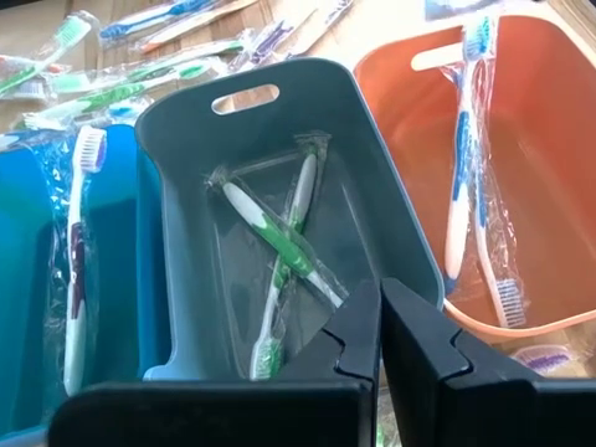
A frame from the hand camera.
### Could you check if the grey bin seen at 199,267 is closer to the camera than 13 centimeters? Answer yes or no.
No

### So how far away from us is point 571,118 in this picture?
25.0 centimeters

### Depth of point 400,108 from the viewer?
30.6 centimeters

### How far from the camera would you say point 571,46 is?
23.9 centimeters

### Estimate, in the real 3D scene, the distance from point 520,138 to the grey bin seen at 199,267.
25.9 centimeters

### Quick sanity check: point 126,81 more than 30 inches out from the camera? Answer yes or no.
No

